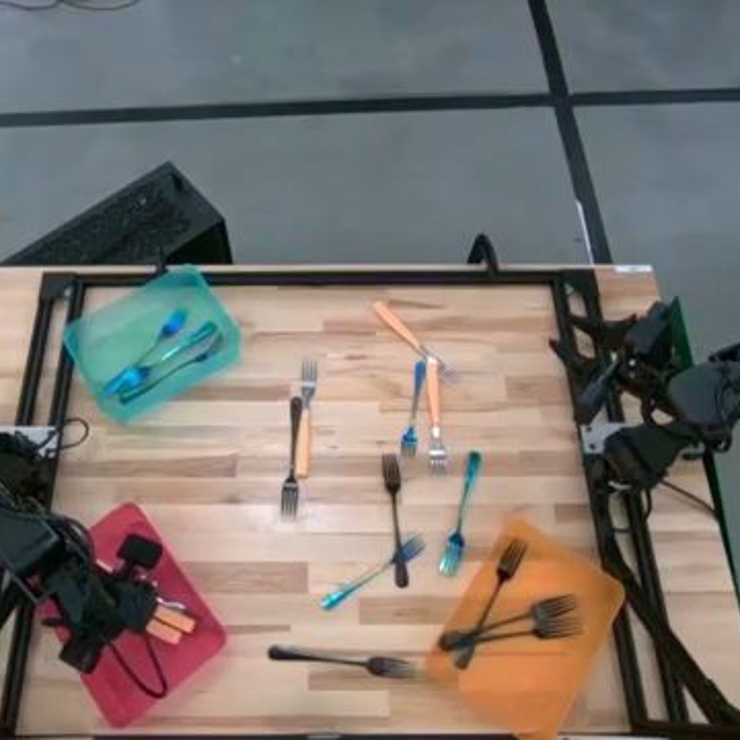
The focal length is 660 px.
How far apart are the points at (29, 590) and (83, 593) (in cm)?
5.9
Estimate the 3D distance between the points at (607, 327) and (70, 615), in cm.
72.0
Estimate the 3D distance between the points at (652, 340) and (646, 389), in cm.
7.4
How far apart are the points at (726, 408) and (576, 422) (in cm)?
16.7
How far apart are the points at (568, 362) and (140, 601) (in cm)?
61.4
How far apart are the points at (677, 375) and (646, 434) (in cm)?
18.1
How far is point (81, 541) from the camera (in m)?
0.77
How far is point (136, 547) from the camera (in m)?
0.90
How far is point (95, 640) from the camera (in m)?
0.75
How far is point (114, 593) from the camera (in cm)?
83.3
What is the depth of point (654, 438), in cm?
90.0
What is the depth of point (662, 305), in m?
0.80
